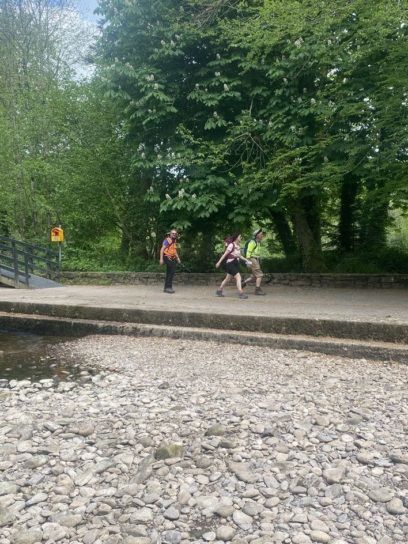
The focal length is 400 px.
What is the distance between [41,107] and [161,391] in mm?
18654

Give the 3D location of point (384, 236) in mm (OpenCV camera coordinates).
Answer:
(6881, -1330, 15523)

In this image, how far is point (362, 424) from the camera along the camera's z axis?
12.0ft

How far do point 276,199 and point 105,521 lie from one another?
11.6 m

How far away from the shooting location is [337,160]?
1090cm

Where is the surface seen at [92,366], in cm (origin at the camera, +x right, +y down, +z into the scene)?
(-175, 149, 625)

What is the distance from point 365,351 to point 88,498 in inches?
178

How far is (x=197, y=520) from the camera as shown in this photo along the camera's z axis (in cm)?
243

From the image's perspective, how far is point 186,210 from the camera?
1365cm

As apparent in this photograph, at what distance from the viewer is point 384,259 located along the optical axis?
14239 mm

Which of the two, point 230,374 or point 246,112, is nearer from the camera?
point 230,374

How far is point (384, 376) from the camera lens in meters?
5.06

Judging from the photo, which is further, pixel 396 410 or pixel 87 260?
pixel 87 260

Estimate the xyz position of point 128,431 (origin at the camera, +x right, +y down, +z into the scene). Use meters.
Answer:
(-0.70, 1.49, 3.68)

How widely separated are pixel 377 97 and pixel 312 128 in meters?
2.24

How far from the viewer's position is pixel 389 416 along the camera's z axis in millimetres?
3838

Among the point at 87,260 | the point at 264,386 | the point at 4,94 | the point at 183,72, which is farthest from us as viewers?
the point at 4,94

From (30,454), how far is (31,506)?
777 mm

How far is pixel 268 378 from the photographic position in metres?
5.11

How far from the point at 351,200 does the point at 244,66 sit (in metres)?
6.47

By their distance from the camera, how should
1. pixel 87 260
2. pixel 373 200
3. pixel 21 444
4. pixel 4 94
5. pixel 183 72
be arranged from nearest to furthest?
pixel 21 444, pixel 373 200, pixel 183 72, pixel 87 260, pixel 4 94

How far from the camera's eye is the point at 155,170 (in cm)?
1496

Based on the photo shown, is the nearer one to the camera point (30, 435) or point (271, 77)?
point (30, 435)
